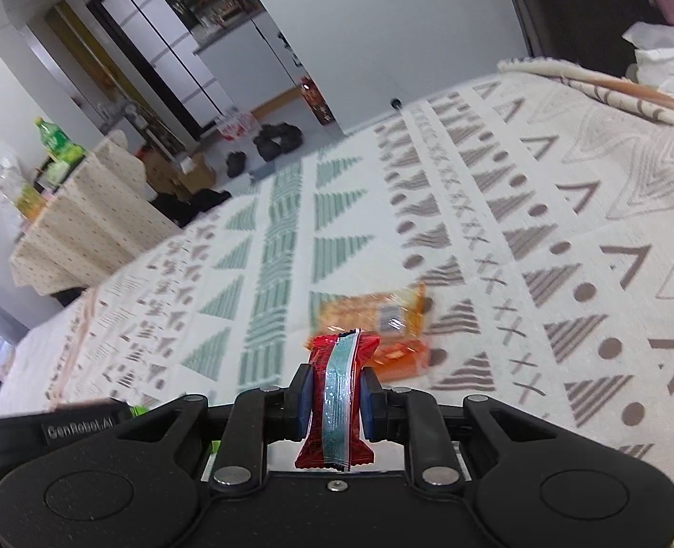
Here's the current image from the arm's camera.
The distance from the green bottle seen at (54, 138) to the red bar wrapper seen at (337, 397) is 1235 mm.
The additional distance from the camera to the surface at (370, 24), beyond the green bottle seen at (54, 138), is 322 mm.
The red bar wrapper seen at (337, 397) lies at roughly 112 mm from the camera.
